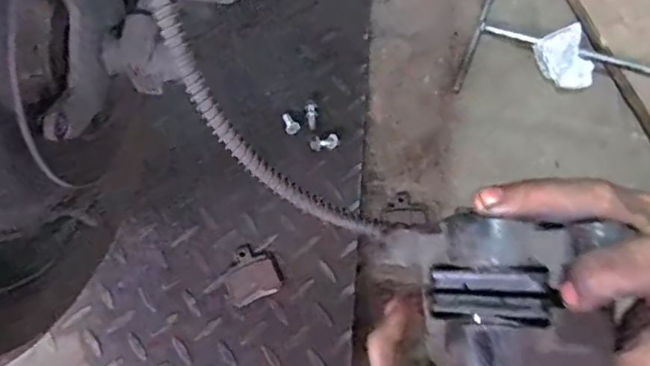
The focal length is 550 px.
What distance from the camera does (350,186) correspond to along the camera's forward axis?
594mm

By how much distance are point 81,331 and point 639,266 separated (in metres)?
0.478

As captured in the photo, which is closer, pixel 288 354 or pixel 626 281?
pixel 626 281

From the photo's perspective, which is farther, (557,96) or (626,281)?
(557,96)

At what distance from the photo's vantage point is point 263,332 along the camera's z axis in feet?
1.690

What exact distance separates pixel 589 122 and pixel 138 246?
1.692 feet

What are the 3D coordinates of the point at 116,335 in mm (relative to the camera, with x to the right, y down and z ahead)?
(-193, 141, 509)

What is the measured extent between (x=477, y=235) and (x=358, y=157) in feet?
1.280

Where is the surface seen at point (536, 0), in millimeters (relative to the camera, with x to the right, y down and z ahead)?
(266, -230, 690)

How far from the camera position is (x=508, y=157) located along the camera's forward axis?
62.4 cm

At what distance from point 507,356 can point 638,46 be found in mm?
602

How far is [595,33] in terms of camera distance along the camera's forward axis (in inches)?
26.38

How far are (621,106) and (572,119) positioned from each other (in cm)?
6.5

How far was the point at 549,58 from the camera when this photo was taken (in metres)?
0.643

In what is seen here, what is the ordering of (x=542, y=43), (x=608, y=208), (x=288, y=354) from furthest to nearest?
(x=542, y=43), (x=288, y=354), (x=608, y=208)

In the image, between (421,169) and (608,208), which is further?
(421,169)

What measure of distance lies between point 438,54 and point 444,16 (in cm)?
6.0

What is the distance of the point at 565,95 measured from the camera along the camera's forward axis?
25.42 inches

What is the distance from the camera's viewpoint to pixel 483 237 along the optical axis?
0.734 ft

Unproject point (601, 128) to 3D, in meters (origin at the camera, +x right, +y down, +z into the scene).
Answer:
(0.317, -0.063, 0.628)

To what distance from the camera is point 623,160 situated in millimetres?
615

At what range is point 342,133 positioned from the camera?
0.619 m

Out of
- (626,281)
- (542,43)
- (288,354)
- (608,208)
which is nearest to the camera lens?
(626,281)
